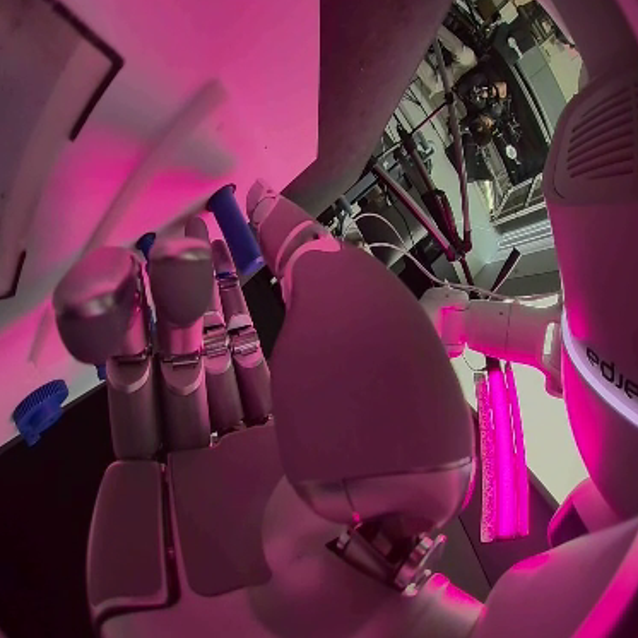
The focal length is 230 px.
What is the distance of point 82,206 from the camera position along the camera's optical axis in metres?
0.047

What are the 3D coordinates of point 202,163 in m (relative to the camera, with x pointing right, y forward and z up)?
(-0.052, 0.085, 0.056)

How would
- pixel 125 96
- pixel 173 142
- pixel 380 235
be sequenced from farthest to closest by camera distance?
pixel 380 235, pixel 173 142, pixel 125 96

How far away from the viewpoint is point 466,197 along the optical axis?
0.546m

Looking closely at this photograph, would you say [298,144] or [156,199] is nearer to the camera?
[156,199]

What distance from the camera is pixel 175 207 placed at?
94mm

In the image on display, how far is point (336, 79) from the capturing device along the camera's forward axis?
11.4cm

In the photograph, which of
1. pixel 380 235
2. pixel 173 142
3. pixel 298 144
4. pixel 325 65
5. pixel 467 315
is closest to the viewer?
pixel 173 142

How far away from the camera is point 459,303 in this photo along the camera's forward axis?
0.464 meters

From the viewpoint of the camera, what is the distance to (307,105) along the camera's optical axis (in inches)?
4.42

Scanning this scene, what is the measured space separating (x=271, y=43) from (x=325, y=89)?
0.073 metres

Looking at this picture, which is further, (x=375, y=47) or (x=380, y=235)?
(x=380, y=235)

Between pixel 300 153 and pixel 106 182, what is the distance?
0.485ft

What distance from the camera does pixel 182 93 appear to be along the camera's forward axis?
49 millimetres

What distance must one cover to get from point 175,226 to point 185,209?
0.036 feet

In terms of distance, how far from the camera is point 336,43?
0.084m

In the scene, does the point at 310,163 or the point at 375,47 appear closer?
the point at 375,47

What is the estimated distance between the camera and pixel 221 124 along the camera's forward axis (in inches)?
2.96

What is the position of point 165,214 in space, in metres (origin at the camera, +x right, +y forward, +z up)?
(-0.075, 0.090, 0.040)

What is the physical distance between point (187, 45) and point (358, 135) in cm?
26.3

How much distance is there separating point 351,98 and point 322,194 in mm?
235

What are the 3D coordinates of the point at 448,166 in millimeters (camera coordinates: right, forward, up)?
(1683, 2405, 1456)
